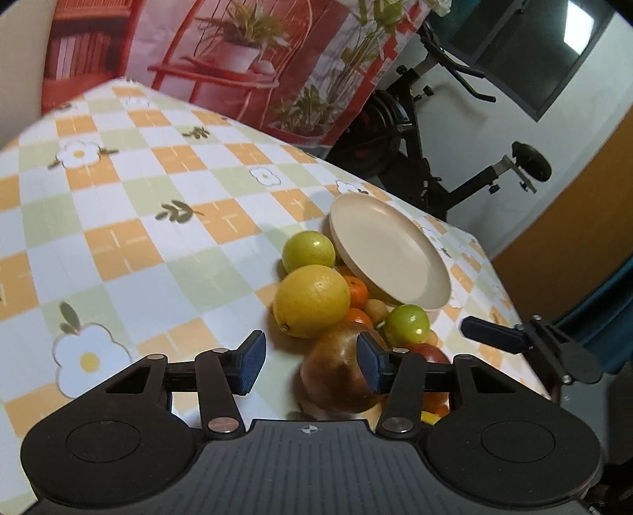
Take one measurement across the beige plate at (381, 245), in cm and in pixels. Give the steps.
Physical span ≈ 18.8 cm
Edge pixels: (332, 202), (445, 304)
Apparent span = sqrt((445 - 332)^2 + (304 - 202)^2) = 152 px
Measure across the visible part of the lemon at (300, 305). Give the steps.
Physical span ≈ 5.9 cm
Edge pixels: (276, 321), (343, 278)
Apparent span = sqrt((343 - 276)^2 + (321 - 278)^2) = 80 px
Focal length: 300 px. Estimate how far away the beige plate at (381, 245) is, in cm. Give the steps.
Depth = focal length * physical span / apparent span = 300 * 18.8 / 152 = 37.1 cm
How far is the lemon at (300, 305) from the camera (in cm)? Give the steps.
Depth = focal length * physical span / apparent span = 300 * 5.9 / 80 = 22.1 cm
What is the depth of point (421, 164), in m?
1.101
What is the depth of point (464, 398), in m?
0.064
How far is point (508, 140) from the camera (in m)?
1.112
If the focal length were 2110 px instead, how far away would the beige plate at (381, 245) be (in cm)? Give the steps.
Depth = focal length * physical span / apparent span = 2110 * 18.8 / 152 = 261.0 cm
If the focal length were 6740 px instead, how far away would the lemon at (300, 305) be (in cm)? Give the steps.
Depth = focal length * physical span / apparent span = 6740 * 5.9 / 80 = 497.1 cm
